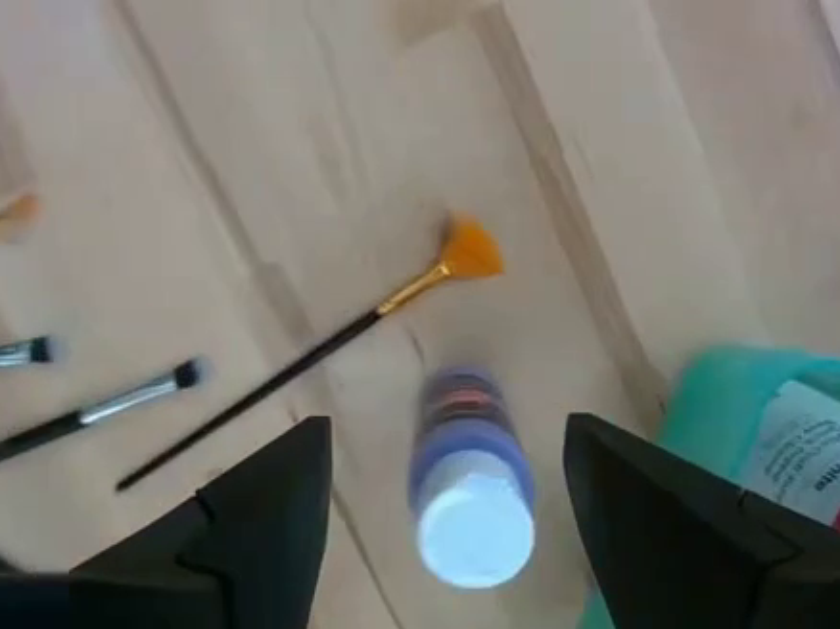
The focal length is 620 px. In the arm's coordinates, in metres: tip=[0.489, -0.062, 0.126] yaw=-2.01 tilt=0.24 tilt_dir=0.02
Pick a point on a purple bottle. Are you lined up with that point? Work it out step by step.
Purple bottle: pixel (468, 478)
Spot straight below the gripper: (471, 342)
Offset right in the picture ≈ 0.000 m
Offset up in the picture ≈ -0.017 m
Picture right, in the arm's axes = (cos(yaw), sin(yaw)) = (cos(-2.01), sin(-2.01)) = (-0.425, -0.905)
Picture up, in the arm's axes = (-sin(yaw), cos(yaw)) = (0.905, -0.425)
Move = offset right × picture right + offset up × picture up = 0.000 × (-0.425, -0.905) + (-0.017) × (0.905, -0.425) = (-0.015, 0.007) m
New position = tip + move = (0.489, -0.062) + (-0.015, 0.007) = (0.474, -0.055) m
Length of the move = √((-0.015)² + 0.007²) = 0.017 m
Lined up (within 0.02 m)? 0.017 < 0.02, so yes
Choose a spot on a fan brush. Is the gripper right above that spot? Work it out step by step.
Fan brush: pixel (350, 330)
Spot straight below the gripper: (471, 342)
Offset right in the picture ≈ -0.045 m
Offset up in the picture ≈ 0.004 m
Picture right, in the arm's axes = (cos(yaw), sin(yaw)) = (cos(-2.01), sin(-2.01)) = (-0.425, -0.905)
Picture up, in the arm's axes = (-sin(yaw), cos(yaw)) = (0.905, -0.425)
Move = offset right × picture right + offset up × picture up = -0.045 × (-0.425, -0.905) + 0.004 × (0.905, -0.425) = (0.023, 0.039) m
New position = tip + move = (0.489, -0.062) + (0.023, 0.039) = (0.512, -0.023) m
Length of the move = √(0.023² + 0.039²) = 0.045 m
Lined up (within 0.02 m)? 0.045 ≥ 0.02, so no
